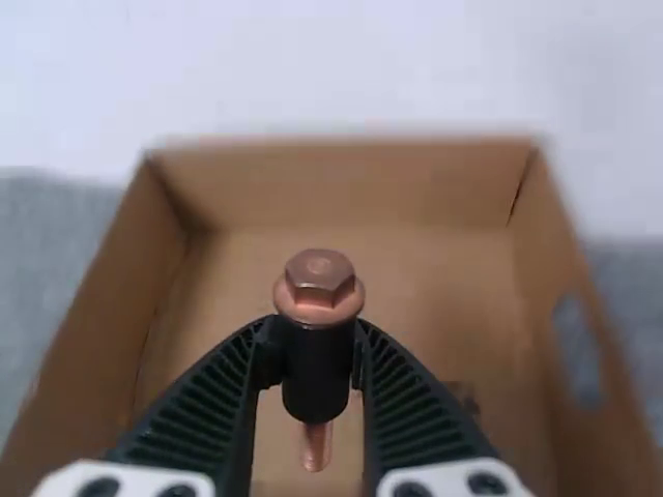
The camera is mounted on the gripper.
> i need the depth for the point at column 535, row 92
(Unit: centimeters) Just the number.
21.0
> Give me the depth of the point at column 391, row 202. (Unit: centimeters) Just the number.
25.7
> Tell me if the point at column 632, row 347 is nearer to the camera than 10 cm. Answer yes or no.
no
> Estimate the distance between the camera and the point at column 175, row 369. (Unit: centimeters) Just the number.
22.2
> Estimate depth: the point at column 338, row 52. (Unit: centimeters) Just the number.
21.1
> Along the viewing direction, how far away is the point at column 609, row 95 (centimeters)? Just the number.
20.5
